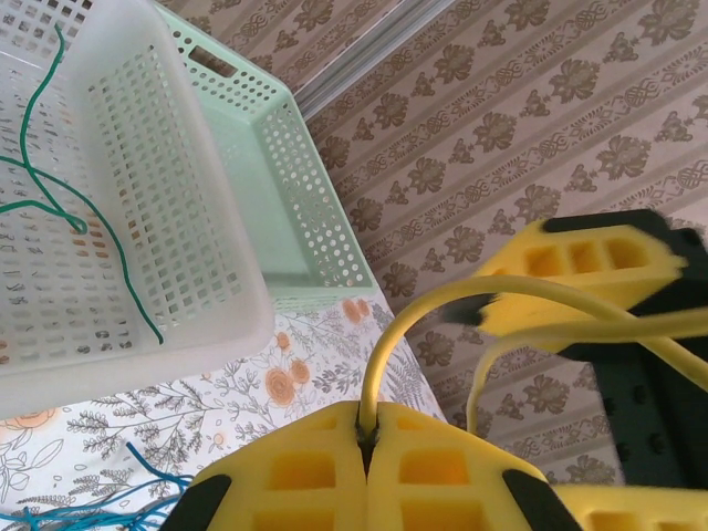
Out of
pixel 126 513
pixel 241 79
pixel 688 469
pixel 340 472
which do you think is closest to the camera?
pixel 340 472

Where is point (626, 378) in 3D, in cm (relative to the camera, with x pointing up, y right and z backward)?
(-4.1, 9.8, -15.6)

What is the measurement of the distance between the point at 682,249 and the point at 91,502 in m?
0.328

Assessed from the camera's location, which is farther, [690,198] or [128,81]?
[690,198]

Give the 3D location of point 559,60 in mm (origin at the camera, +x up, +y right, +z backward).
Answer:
(322, 315, -667)

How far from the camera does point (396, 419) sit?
0.266 ft

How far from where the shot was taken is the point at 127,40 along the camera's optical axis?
38.0cm

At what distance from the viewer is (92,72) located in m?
0.387

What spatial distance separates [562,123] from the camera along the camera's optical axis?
67.1cm

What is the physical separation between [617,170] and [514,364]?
342mm

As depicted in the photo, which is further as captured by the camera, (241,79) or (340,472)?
(241,79)

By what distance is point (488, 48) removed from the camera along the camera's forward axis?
2.330ft

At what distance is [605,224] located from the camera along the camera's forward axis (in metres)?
0.134

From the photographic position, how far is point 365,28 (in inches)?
29.73

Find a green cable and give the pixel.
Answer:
[126, 280]

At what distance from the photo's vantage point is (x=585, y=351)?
0.549 feet

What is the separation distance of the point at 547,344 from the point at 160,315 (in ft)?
0.945

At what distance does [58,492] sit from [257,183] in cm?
42.2
